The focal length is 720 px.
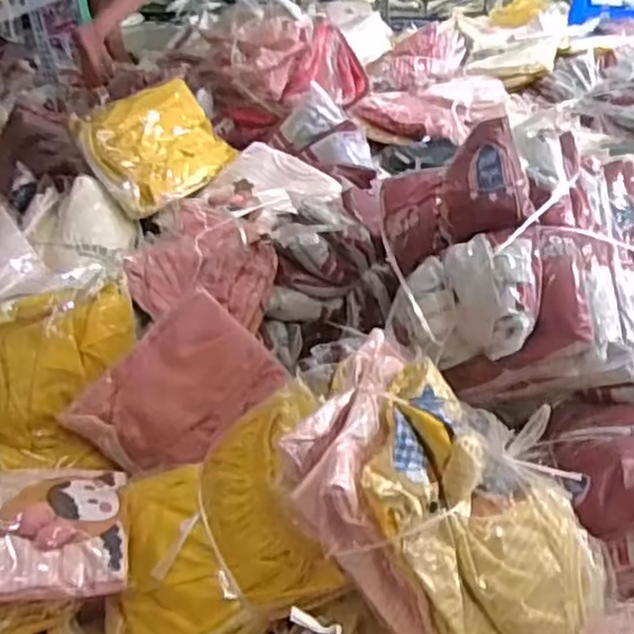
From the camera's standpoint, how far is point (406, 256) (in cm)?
92.2

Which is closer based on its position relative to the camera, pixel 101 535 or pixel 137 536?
pixel 101 535

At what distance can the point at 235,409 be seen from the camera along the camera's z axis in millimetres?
945

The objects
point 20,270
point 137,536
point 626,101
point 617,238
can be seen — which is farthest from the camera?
point 626,101

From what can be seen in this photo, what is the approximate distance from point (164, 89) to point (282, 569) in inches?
37.84

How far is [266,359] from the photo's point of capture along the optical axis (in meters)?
0.958

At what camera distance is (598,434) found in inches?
32.96

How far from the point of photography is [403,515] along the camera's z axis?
63.2 cm

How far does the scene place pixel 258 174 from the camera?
1.256m

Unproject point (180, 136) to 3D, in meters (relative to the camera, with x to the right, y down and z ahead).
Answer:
(-0.244, -0.323, 1.275)

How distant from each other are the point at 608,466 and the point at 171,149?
0.864 meters

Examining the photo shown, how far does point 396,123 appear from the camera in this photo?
1.679 m

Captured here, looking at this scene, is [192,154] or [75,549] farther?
[192,154]

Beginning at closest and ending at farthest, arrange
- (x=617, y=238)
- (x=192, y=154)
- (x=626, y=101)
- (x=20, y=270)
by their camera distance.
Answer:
(x=617, y=238)
(x=20, y=270)
(x=192, y=154)
(x=626, y=101)

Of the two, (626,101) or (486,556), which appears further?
(626,101)

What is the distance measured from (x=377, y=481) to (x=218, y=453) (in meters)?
0.231

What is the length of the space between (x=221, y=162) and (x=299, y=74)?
0.840 feet

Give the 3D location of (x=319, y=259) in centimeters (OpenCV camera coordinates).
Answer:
(0.4, -8.3, 103.2)

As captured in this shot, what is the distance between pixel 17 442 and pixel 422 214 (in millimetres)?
587

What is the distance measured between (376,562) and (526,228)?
1.354 feet

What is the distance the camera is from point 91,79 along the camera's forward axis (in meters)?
2.639

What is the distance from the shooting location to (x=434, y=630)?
2.098 feet

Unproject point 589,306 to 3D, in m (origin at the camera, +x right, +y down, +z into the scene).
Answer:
(0.302, -0.012, 0.787)
